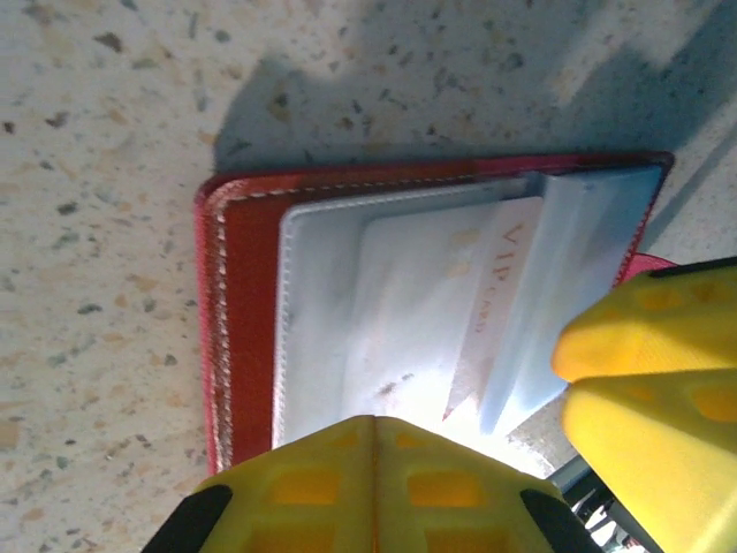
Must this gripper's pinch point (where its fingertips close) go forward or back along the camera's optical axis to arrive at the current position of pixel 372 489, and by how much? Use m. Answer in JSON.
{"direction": "back", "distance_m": 0.030}

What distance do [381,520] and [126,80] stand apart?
0.063m

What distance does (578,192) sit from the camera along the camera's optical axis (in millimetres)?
120

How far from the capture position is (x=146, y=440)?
0.273 feet

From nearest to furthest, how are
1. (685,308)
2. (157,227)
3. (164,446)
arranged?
(157,227) → (164,446) → (685,308)

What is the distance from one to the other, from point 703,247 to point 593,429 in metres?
0.203

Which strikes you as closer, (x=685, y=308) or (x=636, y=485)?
(x=636, y=485)

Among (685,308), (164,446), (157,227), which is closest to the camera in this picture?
(157,227)

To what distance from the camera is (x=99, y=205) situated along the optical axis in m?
0.060

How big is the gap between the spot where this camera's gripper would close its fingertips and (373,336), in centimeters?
2.2

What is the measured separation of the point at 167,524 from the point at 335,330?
0.045m

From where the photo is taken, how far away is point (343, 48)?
70 mm

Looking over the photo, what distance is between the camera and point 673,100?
0.142 metres

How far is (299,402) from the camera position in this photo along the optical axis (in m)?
0.094

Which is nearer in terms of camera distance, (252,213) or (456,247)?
(252,213)

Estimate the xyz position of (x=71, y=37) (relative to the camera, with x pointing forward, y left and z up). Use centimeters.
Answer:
(5.0, 3.4, 2.7)

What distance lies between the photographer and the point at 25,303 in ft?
0.198

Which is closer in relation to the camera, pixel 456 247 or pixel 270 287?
pixel 270 287

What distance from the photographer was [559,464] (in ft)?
0.985

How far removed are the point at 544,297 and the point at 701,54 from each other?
0.091m

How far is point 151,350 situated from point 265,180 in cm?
3.5

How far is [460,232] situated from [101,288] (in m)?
0.070

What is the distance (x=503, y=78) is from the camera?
0.093m

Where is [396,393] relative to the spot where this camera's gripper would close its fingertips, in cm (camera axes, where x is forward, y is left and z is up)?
(2.1, -0.6, 0.4)

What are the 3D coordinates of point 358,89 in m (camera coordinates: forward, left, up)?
(0.075, 0.002, 0.031)

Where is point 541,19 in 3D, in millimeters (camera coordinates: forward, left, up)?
(91, -36, 53)

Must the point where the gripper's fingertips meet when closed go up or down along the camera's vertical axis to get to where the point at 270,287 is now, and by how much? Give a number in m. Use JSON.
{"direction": "up", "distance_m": 0.032}
